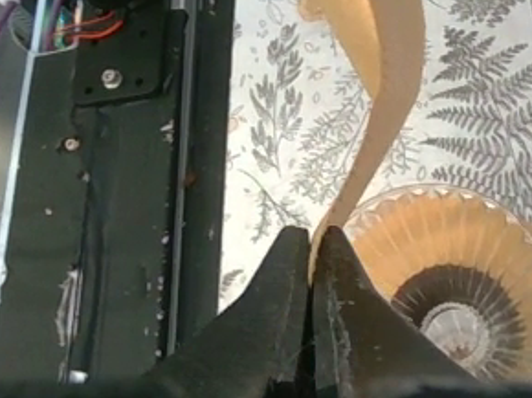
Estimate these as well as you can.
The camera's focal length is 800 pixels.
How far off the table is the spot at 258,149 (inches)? Its height is 0.0 inches.
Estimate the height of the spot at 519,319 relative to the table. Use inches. Its height is 3.9 inches.
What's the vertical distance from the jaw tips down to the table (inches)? The tips are 12.1 inches up.
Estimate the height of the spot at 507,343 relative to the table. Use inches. Its height is 3.7 inches.
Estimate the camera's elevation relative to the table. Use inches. The camera is at 17.6 inches.
